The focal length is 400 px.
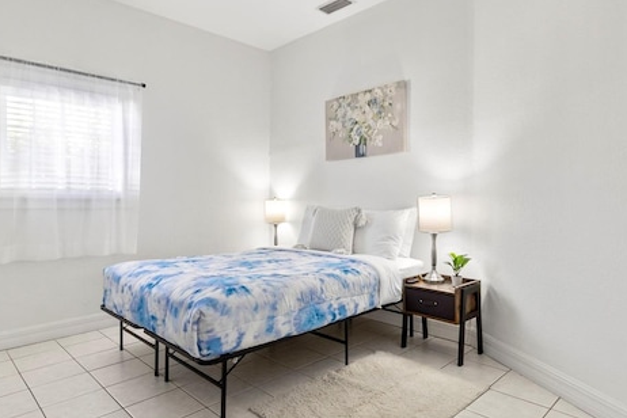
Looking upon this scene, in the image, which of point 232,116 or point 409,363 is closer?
point 409,363

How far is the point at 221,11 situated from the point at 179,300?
9.75 feet

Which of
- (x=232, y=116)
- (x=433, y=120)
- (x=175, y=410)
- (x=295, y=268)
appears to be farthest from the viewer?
(x=232, y=116)

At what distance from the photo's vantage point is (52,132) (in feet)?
10.6

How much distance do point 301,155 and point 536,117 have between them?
100 inches

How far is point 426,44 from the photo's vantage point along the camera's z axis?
11.3ft

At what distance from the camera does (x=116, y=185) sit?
11.8 ft

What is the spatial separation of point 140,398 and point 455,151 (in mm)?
2807

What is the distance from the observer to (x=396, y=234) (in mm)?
3348

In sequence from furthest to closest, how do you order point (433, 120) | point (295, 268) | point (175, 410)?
point (433, 120), point (295, 268), point (175, 410)

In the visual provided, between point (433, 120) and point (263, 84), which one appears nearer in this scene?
point (433, 120)

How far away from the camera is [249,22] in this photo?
13.5ft

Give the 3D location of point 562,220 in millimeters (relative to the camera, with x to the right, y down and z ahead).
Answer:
(1411, 68, 2316)

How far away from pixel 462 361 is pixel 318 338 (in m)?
1.14

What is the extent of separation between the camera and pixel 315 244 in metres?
3.64

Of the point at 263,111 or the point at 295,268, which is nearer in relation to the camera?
the point at 295,268

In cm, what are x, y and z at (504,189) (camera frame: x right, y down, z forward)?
(130, -13, 279)

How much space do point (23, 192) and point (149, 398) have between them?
6.46 feet

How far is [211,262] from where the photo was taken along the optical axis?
3007mm

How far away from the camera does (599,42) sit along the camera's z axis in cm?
207

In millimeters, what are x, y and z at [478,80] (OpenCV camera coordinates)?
(1216, -945, 3031)

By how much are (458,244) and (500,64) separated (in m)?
1.35

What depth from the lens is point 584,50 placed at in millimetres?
2158
